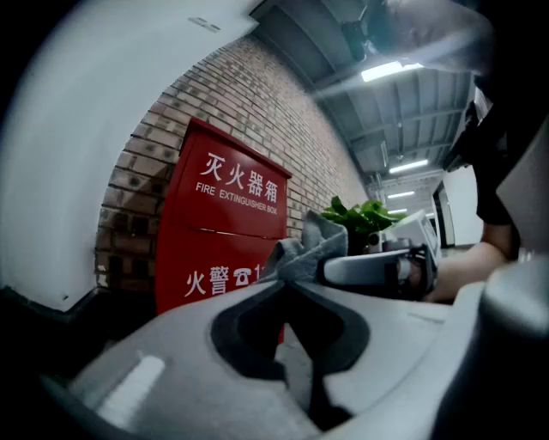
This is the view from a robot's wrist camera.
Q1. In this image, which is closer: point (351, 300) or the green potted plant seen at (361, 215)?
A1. point (351, 300)

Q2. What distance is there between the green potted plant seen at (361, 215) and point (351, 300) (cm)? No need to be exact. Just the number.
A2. 59

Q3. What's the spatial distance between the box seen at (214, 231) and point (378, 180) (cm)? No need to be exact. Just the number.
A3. 456

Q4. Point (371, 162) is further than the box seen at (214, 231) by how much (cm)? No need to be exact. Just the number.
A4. 251

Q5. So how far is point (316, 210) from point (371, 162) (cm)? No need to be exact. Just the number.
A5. 302

